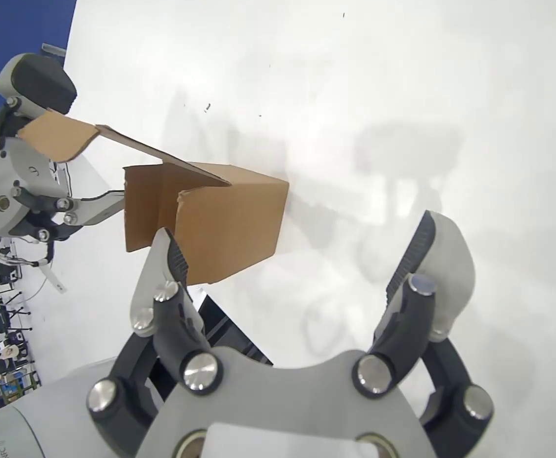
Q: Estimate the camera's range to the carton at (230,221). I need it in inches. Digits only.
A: 6.9
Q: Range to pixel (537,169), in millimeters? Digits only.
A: 130
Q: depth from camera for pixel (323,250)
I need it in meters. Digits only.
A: 0.215
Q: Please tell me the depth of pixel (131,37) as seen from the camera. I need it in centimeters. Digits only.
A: 32.3
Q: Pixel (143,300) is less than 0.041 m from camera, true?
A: nope
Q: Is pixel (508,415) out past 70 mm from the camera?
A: yep
